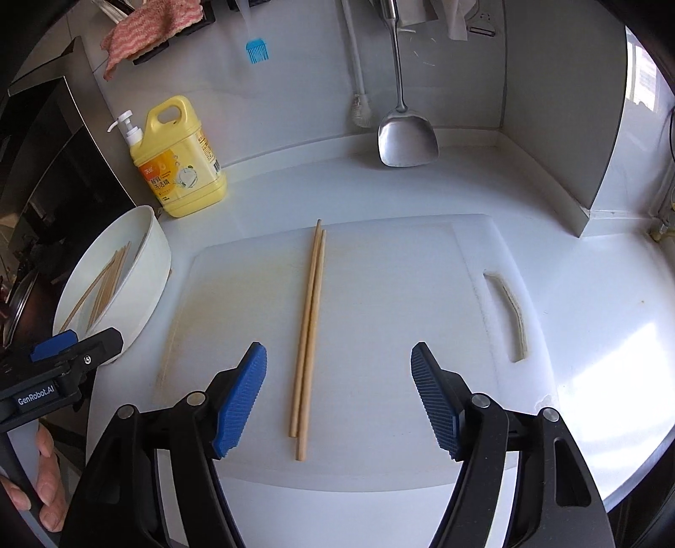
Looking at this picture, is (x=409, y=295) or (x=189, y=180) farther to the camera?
(x=189, y=180)

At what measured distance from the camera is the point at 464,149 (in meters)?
0.398

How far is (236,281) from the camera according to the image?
0.280 meters

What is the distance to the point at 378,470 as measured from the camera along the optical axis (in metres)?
0.152

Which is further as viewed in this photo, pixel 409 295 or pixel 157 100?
pixel 157 100

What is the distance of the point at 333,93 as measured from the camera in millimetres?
343

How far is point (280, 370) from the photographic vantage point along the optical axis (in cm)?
21.1

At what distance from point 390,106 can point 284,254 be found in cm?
31.6

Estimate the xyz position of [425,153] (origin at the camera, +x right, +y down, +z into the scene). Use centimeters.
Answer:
(13.4, -20.9, 34.9)

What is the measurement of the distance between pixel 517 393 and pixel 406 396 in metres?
0.095

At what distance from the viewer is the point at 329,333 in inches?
8.77

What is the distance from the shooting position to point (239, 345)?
0.231m

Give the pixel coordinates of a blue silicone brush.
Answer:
[256, 51]

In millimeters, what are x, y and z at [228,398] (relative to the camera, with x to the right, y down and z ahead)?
(-37, 37, 75)

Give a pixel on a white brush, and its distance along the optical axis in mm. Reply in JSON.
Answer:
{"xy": [359, 110], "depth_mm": 355}

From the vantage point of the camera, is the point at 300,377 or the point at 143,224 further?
the point at 143,224

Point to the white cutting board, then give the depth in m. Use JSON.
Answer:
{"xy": [380, 295], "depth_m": 0.237}

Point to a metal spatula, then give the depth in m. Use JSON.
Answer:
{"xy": [405, 135], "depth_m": 0.333}

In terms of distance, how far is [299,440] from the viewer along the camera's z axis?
6.69 inches

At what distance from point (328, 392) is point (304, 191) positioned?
0.302 metres

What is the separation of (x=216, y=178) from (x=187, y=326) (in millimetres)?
272
